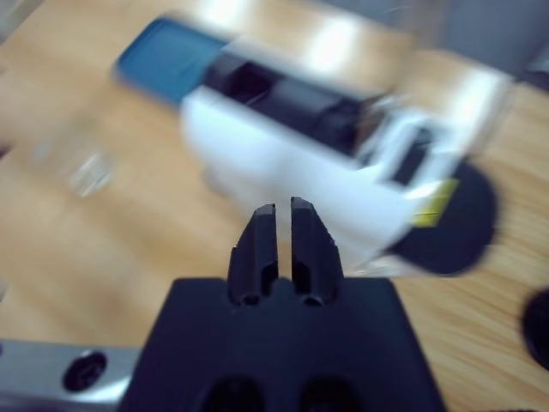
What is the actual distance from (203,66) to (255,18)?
0.486 ft

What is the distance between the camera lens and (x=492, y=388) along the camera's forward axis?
1.004 feet

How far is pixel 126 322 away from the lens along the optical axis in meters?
0.363

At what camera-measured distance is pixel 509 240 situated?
0.351 m

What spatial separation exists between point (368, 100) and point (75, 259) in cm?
46.4

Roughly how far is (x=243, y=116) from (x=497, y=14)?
6.623 ft

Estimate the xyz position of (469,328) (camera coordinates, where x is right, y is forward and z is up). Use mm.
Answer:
(244, 327, -143)

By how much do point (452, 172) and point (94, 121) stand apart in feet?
1.865

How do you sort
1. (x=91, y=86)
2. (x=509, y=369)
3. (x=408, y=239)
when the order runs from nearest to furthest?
(x=408, y=239) < (x=509, y=369) < (x=91, y=86)

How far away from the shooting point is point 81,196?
42.6 centimetres

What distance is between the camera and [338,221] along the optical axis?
0.200m

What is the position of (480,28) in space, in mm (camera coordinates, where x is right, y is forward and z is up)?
(1088, 1341, 1033)

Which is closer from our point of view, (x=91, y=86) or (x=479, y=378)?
(x=479, y=378)

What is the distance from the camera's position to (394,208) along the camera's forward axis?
0.165m

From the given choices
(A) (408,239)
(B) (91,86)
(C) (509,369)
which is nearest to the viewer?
(A) (408,239)

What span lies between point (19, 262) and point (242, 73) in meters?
0.485

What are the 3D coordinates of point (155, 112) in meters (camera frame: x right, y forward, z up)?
(-0.228, 0.461, 0.192)

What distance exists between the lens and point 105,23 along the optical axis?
537mm

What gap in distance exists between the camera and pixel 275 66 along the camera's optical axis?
0.633 ft

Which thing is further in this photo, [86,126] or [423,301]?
[86,126]

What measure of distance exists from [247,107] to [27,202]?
48.5 centimetres

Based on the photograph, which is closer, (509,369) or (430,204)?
(430,204)

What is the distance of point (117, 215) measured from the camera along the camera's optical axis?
410mm
